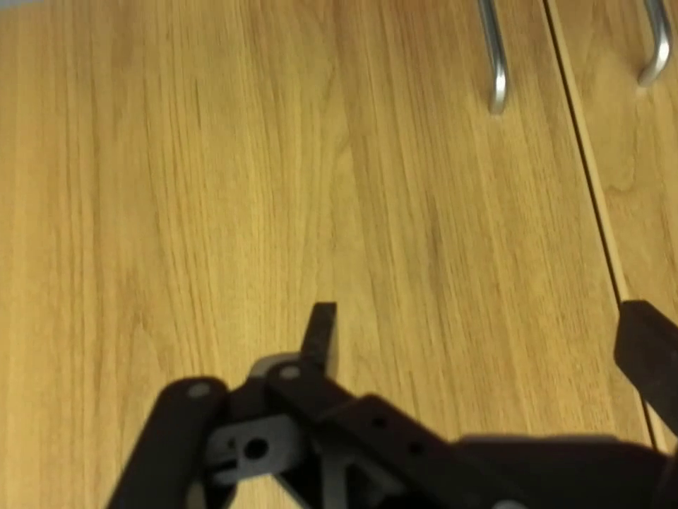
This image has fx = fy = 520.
From the lens, the surface at 21,417 is about 297 mm away.
The surface at 109,417 has a depth from the camera of 287 mm.
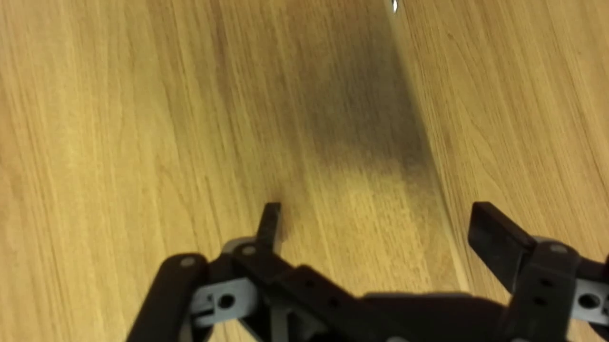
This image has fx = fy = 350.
From the lens, the surface at 394,312 is about 90 mm away.
The surface at 558,81 has a depth from the camera of 354 mm.
